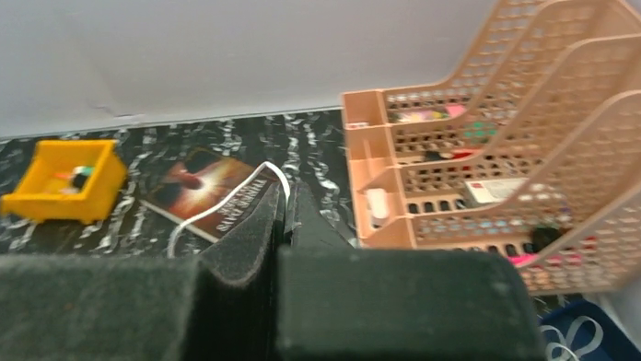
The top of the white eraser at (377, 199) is 6.9 cm above the work surface.
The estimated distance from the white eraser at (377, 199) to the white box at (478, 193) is 14.5 cm.
